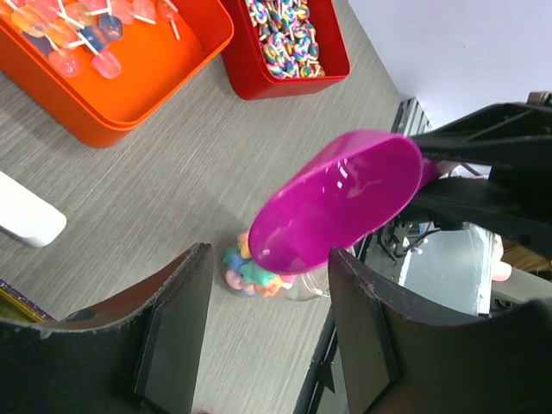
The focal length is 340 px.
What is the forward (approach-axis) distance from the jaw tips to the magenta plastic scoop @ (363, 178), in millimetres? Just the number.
58
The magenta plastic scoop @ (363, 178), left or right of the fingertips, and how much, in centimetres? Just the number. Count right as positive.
+5.4
